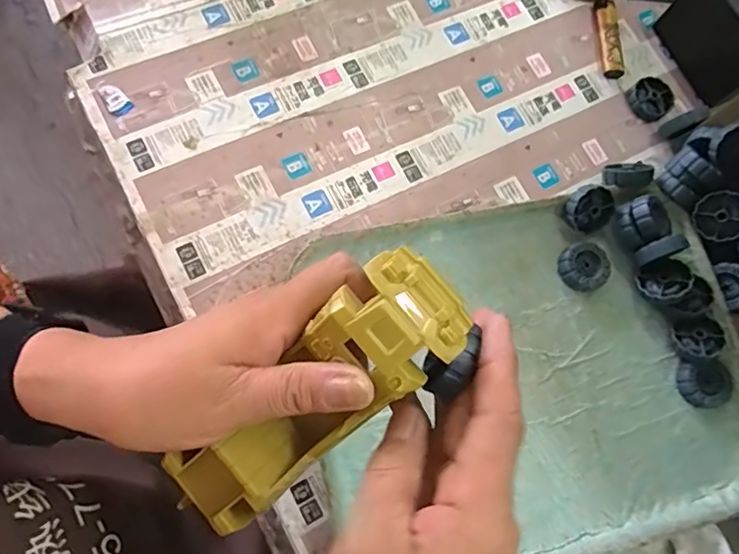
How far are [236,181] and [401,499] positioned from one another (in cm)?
29.1

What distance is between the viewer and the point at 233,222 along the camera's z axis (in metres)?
0.417

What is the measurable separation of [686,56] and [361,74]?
308mm

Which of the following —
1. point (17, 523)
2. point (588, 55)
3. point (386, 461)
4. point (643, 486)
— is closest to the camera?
point (386, 461)

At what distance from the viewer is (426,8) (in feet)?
1.640

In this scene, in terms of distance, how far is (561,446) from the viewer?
402mm

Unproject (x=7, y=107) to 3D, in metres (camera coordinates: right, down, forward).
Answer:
(-0.790, -0.370, 1.180)

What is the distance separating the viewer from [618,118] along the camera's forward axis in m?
0.497

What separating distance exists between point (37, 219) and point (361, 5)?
102.8 centimetres

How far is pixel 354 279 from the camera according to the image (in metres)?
0.262

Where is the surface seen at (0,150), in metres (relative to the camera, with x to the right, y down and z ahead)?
(-0.807, -0.277, 1.183)

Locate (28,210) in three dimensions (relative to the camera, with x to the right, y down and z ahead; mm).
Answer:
(-756, -148, 1198)

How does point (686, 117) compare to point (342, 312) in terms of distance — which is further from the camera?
point (686, 117)

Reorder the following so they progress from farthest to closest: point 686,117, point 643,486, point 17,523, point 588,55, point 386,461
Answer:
point 588,55
point 686,117
point 643,486
point 17,523
point 386,461

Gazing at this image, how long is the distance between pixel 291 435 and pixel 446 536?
0.100 meters

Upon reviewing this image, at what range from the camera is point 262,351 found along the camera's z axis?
0.241 metres

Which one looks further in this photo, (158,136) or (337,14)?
(337,14)

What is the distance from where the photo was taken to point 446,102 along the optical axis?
1.559 feet

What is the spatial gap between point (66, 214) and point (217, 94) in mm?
949

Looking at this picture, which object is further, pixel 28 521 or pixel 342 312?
pixel 28 521

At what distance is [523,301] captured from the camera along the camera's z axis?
428mm

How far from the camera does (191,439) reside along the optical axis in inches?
9.06

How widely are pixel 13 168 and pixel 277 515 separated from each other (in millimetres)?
1166
